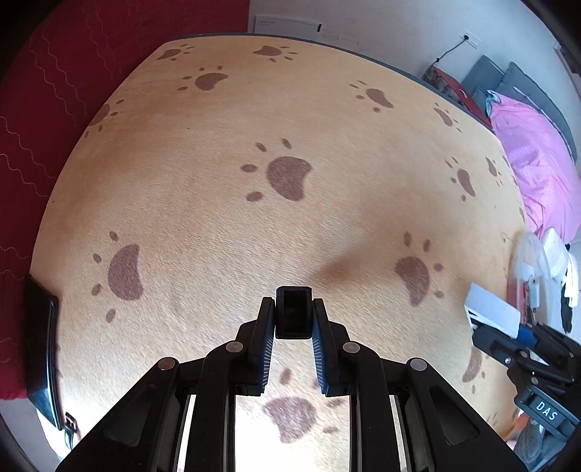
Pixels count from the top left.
* **nearer item, the spot at [295, 64] vs the spot at [358, 190]:** the spot at [358, 190]
* **the spot at [215, 133]–the spot at [261, 361] distance:** 19.4 cm
* **the spot at [320, 128] depth (from camera):** 20.3 cm
* **the spot at [321, 236] distance from lens:** 17.3 cm
